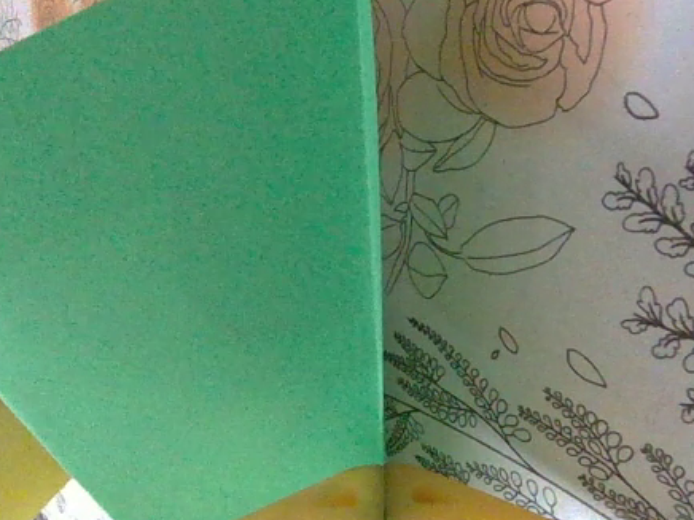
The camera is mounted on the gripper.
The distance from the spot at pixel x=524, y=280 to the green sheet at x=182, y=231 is 5.1 centimetres.
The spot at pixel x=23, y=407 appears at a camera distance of 10.9 centimetres.
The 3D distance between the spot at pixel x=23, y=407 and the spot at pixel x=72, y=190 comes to 4.4 centimetres.
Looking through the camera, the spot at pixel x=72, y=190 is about 8.9 centimetres away.
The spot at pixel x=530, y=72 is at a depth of 8.4 centimetres.
